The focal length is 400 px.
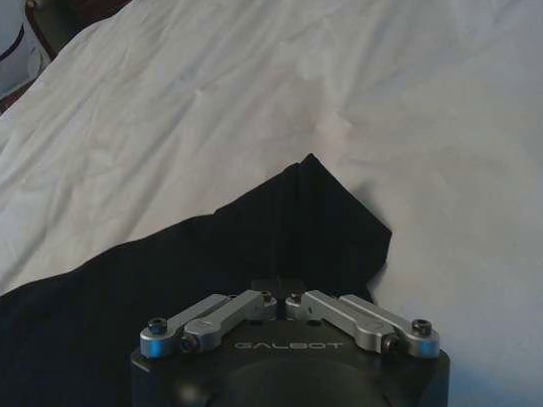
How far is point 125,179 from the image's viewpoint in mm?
450

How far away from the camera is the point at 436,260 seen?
0.738 ft

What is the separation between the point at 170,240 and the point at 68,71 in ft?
3.740

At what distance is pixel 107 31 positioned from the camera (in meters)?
1.236

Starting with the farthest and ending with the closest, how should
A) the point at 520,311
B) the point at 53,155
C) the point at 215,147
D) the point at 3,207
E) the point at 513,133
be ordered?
the point at 53,155 → the point at 3,207 → the point at 215,147 → the point at 513,133 → the point at 520,311

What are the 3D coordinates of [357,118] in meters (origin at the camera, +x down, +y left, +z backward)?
(-0.072, -0.072, -0.336)

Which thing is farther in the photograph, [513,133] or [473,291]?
[513,133]

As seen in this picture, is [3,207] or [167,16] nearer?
[3,207]

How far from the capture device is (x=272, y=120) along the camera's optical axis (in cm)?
39.5

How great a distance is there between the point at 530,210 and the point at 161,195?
0.309 m

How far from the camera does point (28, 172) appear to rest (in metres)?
0.632

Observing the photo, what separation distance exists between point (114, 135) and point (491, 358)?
19.91 inches

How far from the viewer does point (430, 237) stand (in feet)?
0.773

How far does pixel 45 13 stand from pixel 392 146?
3124 mm

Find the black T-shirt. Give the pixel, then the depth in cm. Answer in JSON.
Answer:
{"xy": [191, 264], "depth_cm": 28.2}

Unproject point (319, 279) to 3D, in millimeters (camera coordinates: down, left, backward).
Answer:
(47, -30, -246)

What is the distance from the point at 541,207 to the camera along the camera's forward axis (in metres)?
0.213

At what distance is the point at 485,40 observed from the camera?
31.4 cm
